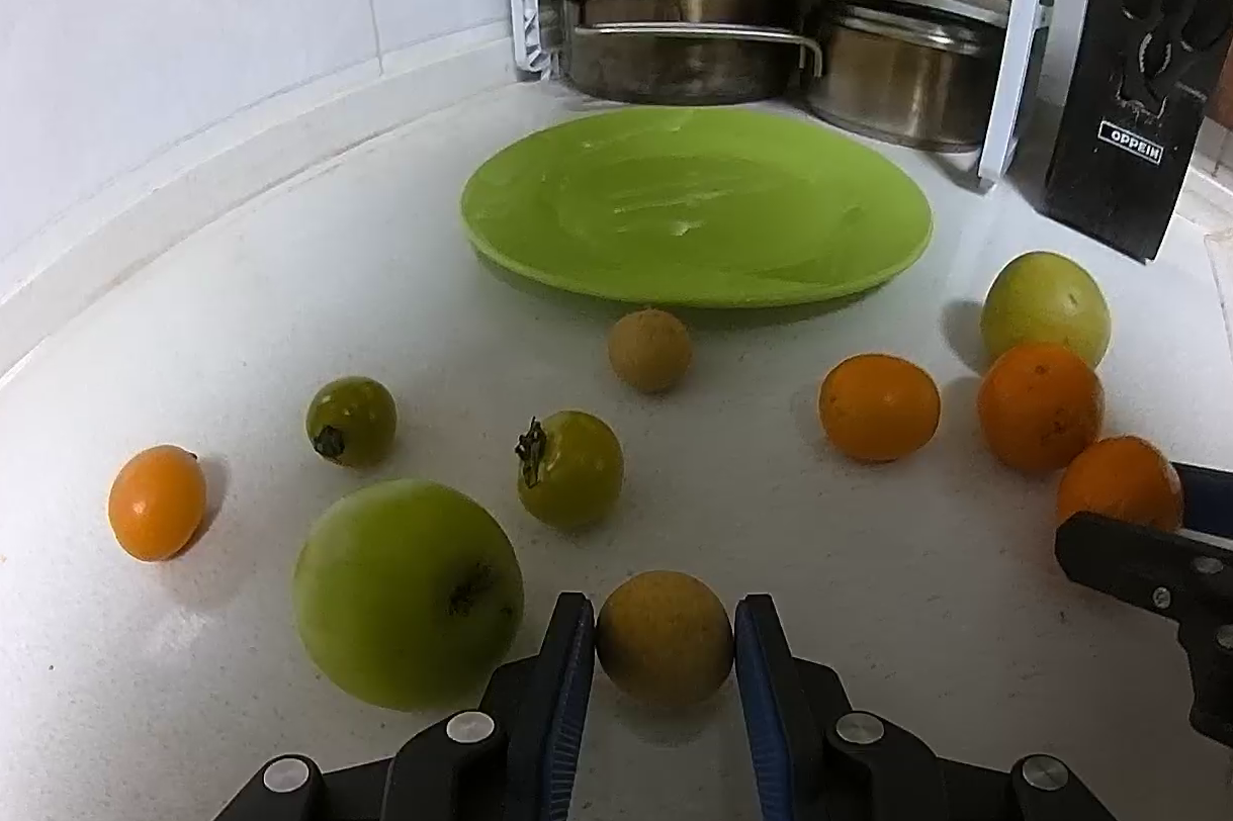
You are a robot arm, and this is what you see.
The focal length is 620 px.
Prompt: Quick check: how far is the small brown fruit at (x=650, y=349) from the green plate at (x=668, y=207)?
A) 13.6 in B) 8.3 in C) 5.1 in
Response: C

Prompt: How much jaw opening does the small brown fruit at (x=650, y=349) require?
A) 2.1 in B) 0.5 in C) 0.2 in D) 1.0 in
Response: D

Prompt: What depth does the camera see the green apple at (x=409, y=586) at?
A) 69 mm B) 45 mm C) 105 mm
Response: C

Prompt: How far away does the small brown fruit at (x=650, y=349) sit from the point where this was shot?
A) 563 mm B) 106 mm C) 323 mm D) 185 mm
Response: D

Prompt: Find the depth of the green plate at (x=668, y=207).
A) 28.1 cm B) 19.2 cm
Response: A

